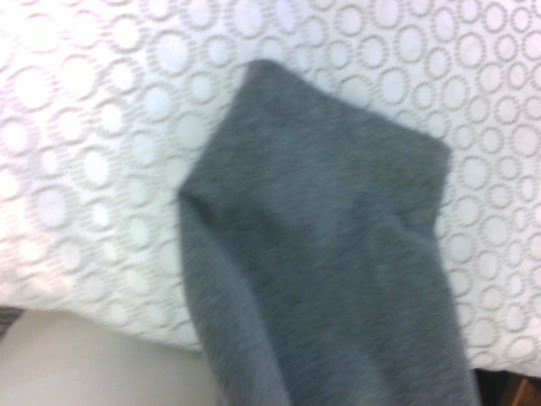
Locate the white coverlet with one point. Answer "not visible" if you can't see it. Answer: (101,169)
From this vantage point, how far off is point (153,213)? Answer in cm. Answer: 21.2 cm
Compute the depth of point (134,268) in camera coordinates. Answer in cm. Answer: 21.6 cm
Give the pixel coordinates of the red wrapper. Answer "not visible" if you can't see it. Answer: not visible
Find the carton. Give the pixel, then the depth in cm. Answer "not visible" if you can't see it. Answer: not visible
